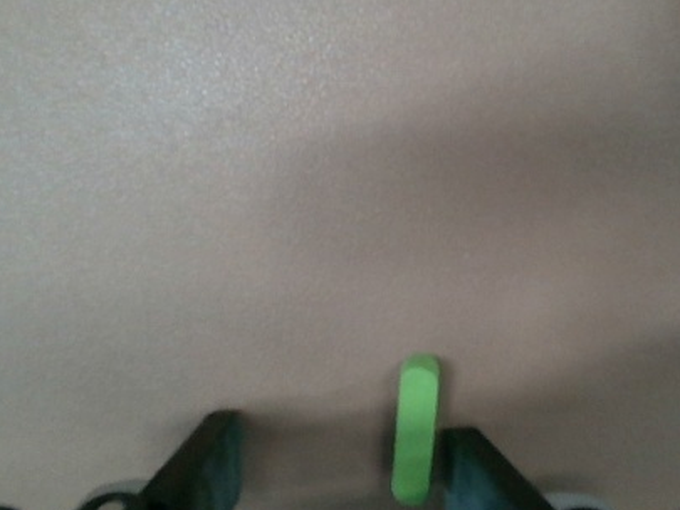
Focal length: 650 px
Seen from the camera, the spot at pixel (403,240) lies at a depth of 5.5 in.
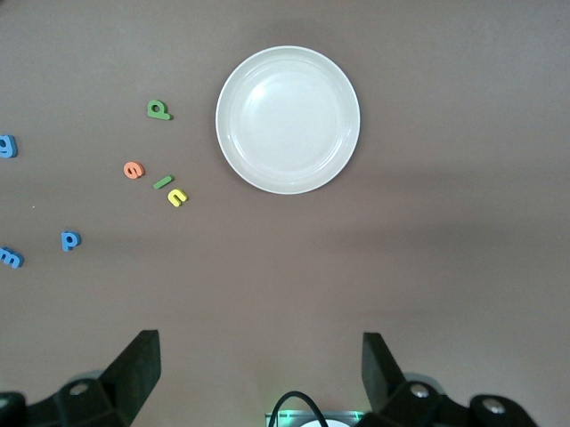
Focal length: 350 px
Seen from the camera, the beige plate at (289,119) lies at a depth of 19.2 in.
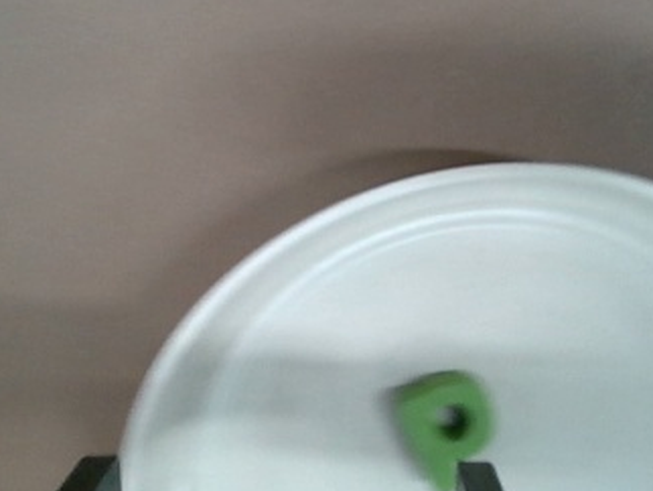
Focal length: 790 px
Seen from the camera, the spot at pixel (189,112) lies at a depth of 7.9 in.
